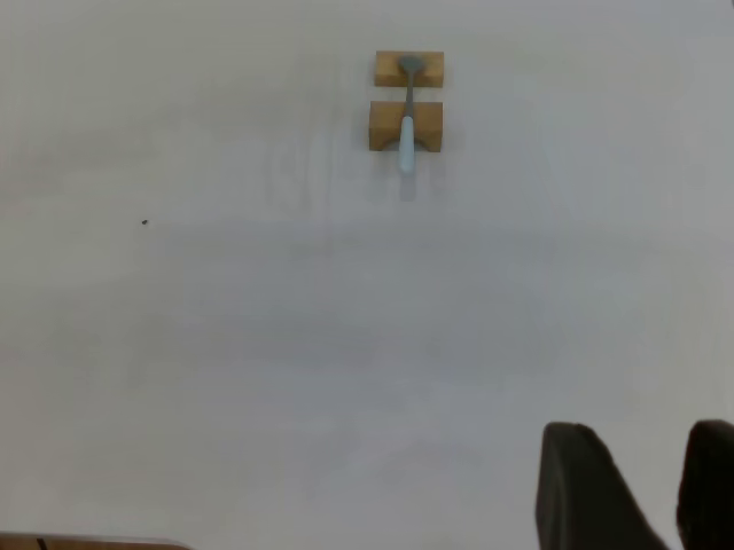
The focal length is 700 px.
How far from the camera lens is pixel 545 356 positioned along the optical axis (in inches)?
20.08

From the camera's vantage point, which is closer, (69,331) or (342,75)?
(69,331)

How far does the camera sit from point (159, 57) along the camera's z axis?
64.4 centimetres

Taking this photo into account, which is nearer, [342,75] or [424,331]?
[424,331]

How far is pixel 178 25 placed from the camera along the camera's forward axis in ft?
2.171

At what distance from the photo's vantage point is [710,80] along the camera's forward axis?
0.627 meters

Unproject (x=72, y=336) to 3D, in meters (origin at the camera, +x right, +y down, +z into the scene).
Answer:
(-0.214, 0.041, 0.521)

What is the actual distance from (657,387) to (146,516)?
36.2 cm

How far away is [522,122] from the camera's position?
0.608 m

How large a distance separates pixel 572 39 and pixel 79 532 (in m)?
0.575

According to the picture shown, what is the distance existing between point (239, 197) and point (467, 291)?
7.94 inches

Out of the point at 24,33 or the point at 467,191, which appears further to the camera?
the point at 24,33

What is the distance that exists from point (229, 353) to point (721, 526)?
1.404 feet

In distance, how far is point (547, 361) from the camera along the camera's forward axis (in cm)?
50.8

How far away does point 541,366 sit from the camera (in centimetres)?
50.7

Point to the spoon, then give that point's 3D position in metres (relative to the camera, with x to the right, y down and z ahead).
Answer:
[407, 116], at (0.038, -0.135, 0.573)

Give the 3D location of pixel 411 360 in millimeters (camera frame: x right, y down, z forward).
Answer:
(36, 58, 510)

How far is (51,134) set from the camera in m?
0.604
